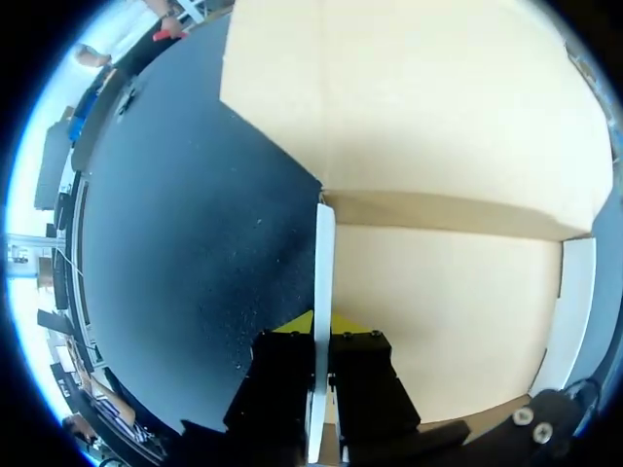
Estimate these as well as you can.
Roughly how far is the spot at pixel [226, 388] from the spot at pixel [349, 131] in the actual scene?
21 centimeters
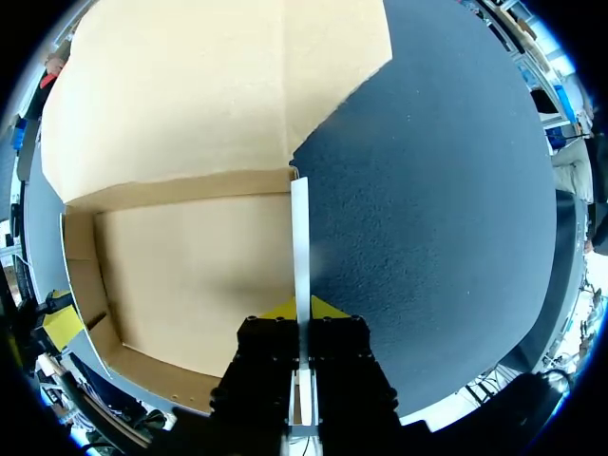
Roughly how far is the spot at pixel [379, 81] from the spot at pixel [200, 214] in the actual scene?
15 centimeters
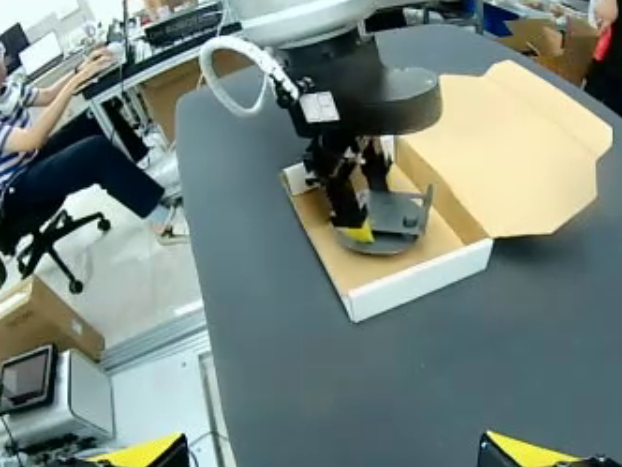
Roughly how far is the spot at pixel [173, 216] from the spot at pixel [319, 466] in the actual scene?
156 centimeters
